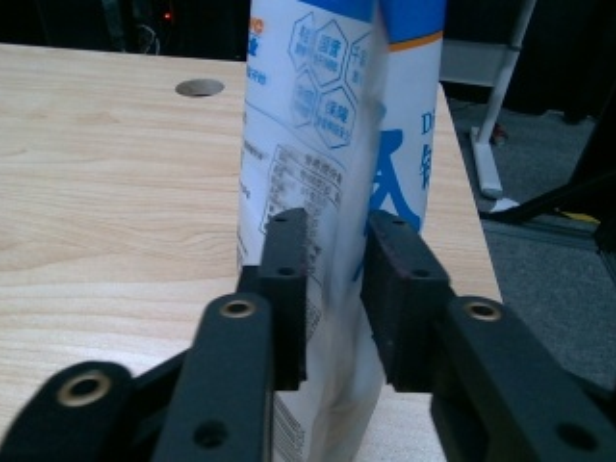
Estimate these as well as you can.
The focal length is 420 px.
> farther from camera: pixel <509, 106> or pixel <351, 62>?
pixel <509, 106>
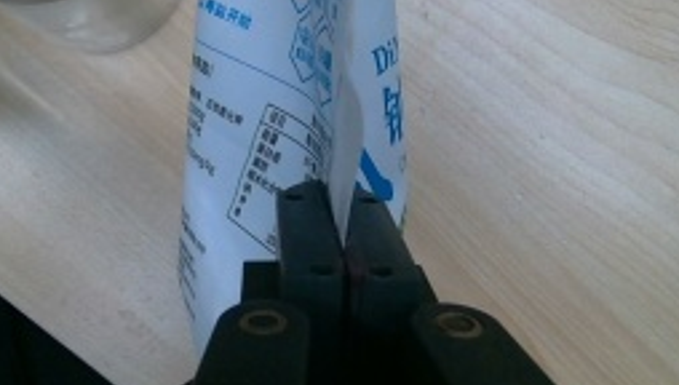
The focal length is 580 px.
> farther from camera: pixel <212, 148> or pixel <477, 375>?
pixel <212, 148>
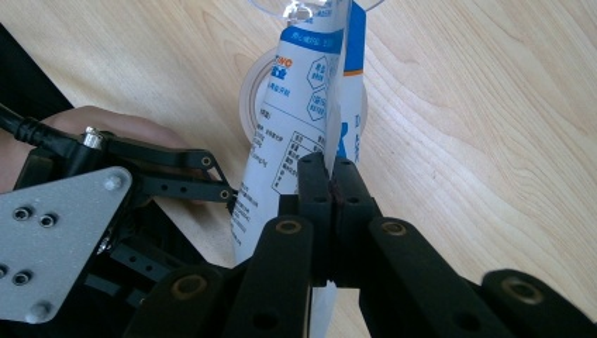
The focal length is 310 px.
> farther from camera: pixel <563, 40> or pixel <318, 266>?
pixel <563, 40>
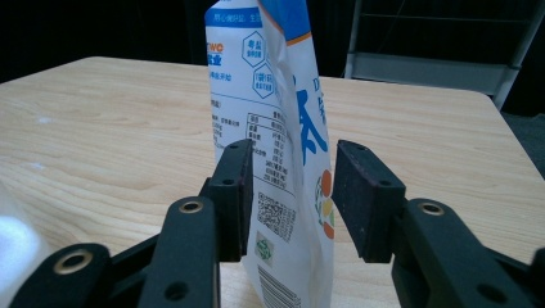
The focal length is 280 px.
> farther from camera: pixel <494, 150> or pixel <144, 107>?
pixel <144, 107>
